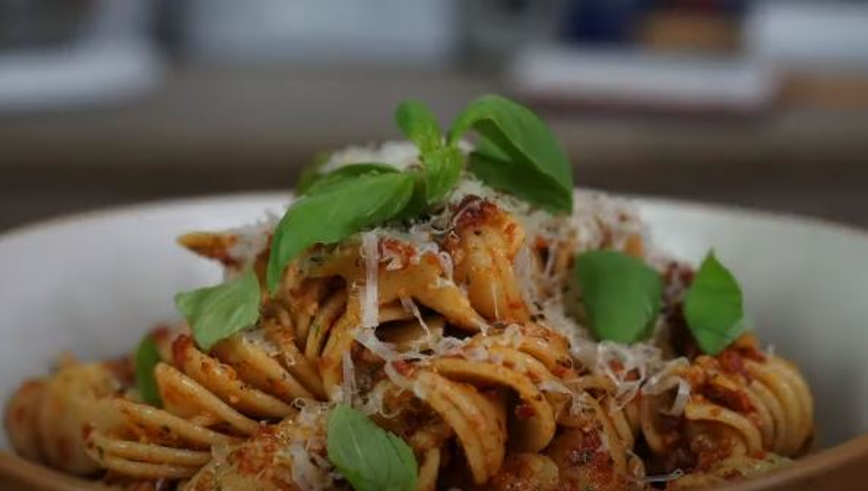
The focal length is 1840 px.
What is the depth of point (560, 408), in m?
0.35
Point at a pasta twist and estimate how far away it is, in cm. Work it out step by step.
Pixel: (734, 408)
Endpoints: (642, 425), (810, 395)
Size in pixels = √((810 - 642)² + (425 - 395)²) = 171 px
Physical size ≈ 3.6 cm
Depth = focal length × physical size / size in pixels = 1840 × 3.6 / 171 = 38.7 cm
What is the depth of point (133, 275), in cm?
47.6
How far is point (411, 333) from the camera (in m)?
0.37
